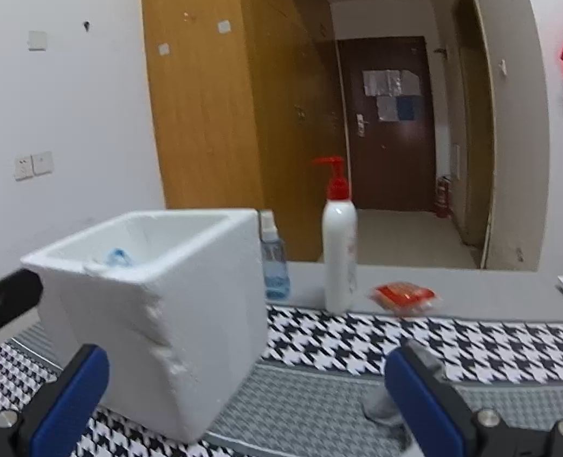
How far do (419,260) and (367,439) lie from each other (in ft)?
7.788

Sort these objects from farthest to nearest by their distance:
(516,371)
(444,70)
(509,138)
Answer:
(444,70)
(509,138)
(516,371)

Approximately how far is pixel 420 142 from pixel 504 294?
351.1 cm

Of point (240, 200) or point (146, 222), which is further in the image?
point (240, 200)

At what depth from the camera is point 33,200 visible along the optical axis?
3.292 feet

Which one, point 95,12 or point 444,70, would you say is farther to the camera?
point 444,70

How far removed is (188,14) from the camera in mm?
1382

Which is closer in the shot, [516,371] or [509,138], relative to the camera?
[516,371]

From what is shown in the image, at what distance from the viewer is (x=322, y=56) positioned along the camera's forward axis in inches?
108.87

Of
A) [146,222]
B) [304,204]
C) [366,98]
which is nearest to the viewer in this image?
[146,222]

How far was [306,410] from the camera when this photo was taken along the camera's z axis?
0.889 feet

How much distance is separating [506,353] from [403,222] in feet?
10.591

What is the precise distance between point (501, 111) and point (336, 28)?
2.627 m

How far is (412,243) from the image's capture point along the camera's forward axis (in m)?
2.760

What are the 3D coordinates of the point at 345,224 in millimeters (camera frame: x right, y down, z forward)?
(79, -5, 401)

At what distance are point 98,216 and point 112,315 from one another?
1.327 meters

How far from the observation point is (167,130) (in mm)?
1631

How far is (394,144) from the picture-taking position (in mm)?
3616

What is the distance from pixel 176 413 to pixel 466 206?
2936 mm

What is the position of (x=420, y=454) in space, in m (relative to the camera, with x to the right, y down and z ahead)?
(0.108, 0.161, 0.187)

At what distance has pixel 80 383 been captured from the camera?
7.8cm

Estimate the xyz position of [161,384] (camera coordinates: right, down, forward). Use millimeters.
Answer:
(-85, 112, 209)

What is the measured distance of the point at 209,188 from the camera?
5.429 ft
